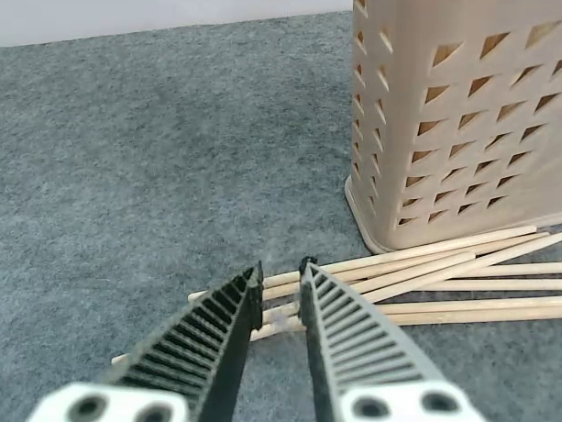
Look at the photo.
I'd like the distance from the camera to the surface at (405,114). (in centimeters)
15.7
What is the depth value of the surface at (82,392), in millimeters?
76
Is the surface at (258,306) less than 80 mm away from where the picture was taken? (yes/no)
No
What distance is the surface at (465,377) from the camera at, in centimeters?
19.1
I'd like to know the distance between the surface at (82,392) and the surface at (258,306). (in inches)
2.6
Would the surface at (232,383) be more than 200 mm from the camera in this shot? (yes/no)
No
